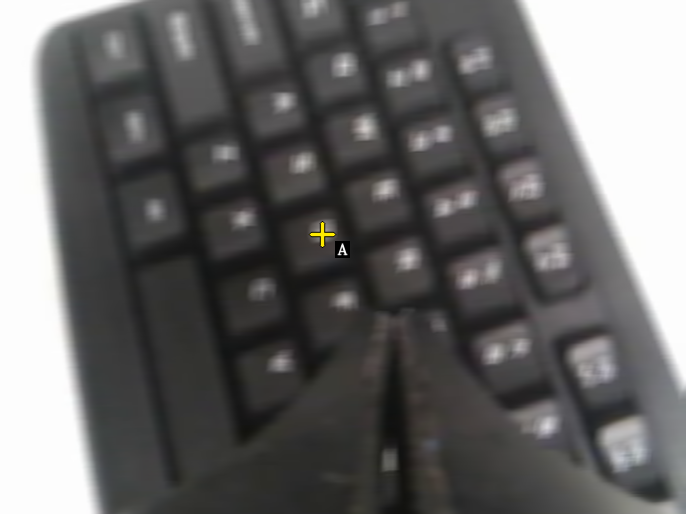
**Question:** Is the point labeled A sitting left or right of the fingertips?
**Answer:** left

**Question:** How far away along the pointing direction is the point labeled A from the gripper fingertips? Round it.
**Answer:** 0.06 m

